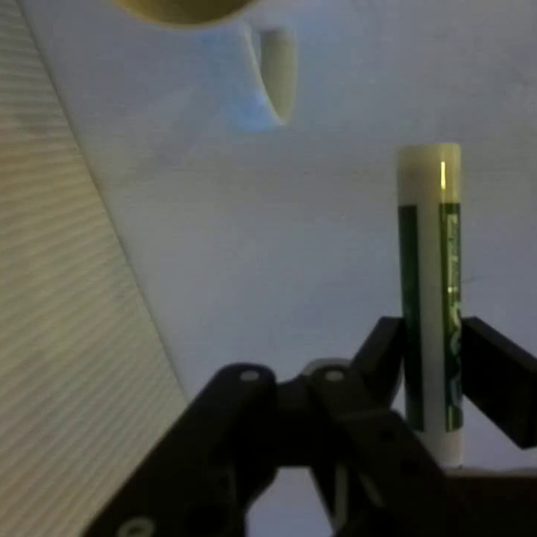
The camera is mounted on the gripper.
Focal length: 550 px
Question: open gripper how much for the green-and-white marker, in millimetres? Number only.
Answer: 15

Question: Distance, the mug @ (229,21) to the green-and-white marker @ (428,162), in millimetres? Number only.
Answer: 75

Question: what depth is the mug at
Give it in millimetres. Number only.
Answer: 164

